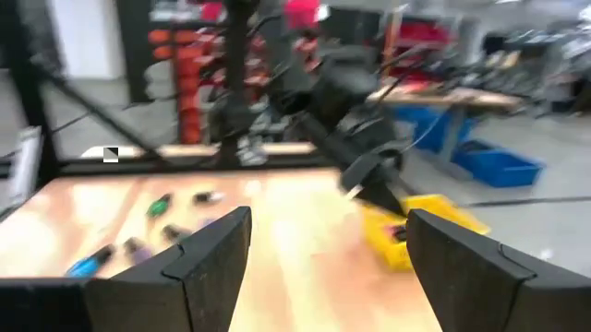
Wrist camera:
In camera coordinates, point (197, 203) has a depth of 55.2 centimetres.
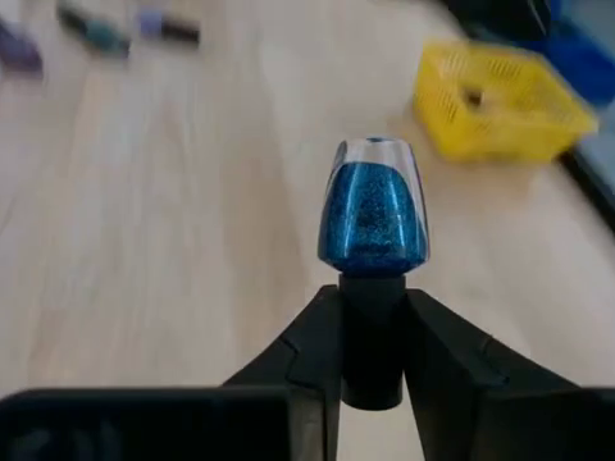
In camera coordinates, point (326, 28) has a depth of 47.0 centimetres.
